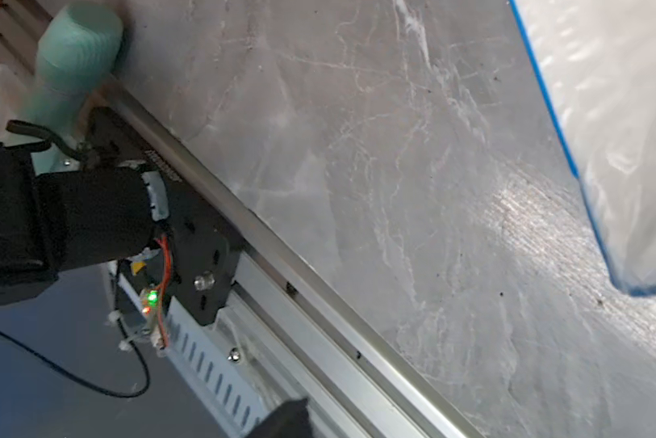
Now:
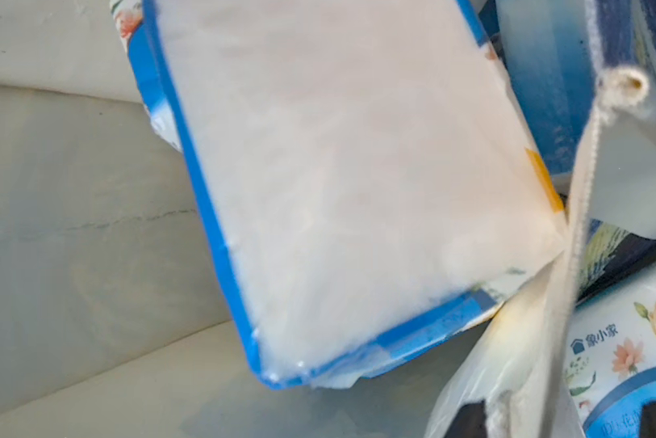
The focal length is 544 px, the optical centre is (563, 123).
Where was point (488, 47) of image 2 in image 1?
moved
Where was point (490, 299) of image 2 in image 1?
moved
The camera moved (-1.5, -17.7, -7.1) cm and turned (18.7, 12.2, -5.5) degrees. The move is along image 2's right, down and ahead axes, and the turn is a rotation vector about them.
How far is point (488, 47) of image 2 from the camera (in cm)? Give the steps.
Same point in image 1: it moved, so can't triangulate
Depth by eye ≈ 13.0 cm
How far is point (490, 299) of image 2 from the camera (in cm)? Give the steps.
Same point in image 1: it moved, so can't triangulate
Depth by eye ≈ 11.3 cm
